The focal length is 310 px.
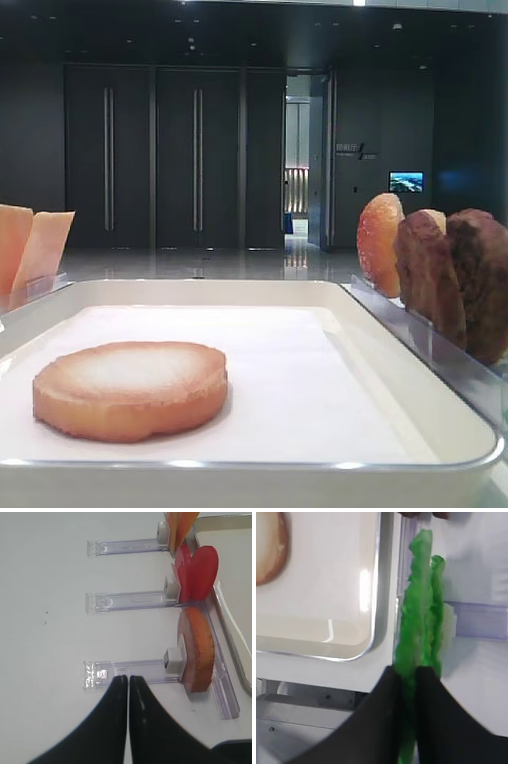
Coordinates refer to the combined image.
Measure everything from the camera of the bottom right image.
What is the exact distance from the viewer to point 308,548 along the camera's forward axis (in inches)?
12.35

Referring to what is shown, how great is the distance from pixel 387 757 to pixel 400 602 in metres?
0.249

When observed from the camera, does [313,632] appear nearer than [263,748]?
Yes

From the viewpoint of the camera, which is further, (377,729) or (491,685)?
(491,685)

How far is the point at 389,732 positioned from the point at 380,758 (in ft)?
0.044

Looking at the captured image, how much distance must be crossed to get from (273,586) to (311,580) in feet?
0.132

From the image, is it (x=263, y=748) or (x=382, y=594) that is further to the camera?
(x=263, y=748)

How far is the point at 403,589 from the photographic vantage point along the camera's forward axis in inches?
11.86

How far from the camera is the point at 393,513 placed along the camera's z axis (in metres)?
0.292

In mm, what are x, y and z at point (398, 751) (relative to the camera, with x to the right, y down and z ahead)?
(6, 38, 107)

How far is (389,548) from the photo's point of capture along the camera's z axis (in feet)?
0.980

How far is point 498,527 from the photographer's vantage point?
27.2 centimetres

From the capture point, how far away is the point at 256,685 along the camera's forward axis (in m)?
1.175

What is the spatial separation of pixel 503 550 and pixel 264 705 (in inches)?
22.32

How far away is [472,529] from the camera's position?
27.8 cm

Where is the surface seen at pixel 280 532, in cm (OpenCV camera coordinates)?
(-9.6, -10.0, 30.0)

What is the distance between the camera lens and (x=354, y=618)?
319 millimetres

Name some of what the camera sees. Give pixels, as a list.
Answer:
- lettuce (419,613)
